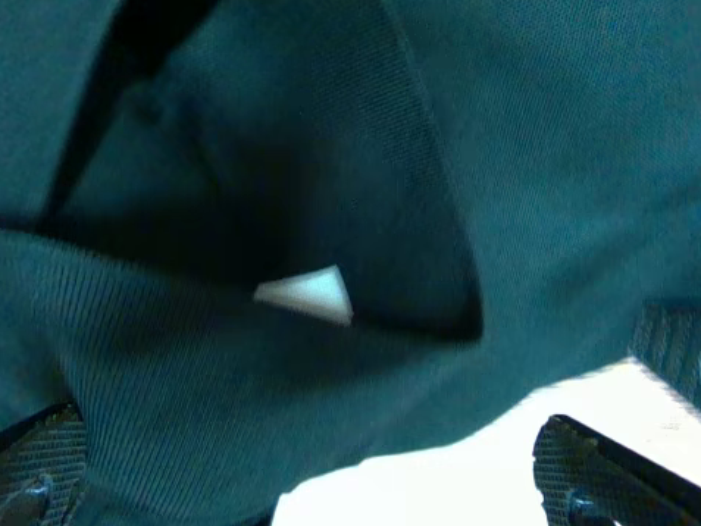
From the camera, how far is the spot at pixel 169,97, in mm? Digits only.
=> 142
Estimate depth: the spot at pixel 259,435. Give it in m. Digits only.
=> 0.105
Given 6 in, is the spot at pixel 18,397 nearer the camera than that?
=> yes
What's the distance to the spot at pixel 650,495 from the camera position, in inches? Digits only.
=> 2.7
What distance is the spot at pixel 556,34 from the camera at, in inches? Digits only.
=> 5.6
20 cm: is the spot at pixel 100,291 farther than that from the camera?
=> no
